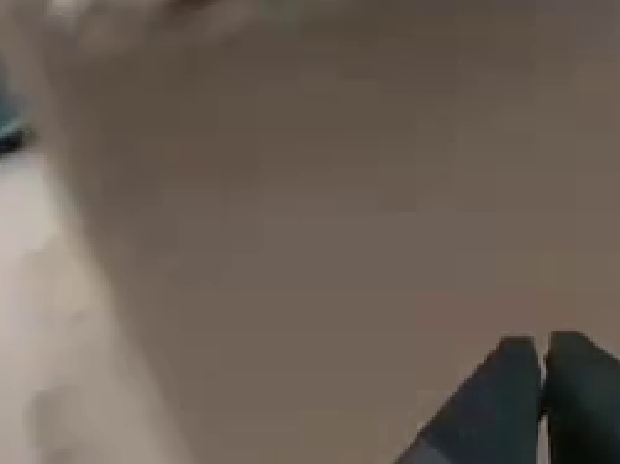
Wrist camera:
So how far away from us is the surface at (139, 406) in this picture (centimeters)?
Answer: around 46.5 centimeters
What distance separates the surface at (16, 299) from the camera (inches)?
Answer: around 22.7 inches
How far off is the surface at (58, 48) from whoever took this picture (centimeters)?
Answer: around 18.0 centimeters
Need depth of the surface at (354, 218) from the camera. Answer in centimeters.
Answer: around 23.4 centimeters
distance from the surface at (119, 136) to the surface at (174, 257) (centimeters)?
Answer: around 3.8 centimeters
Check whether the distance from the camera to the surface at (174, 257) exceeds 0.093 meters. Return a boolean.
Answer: true
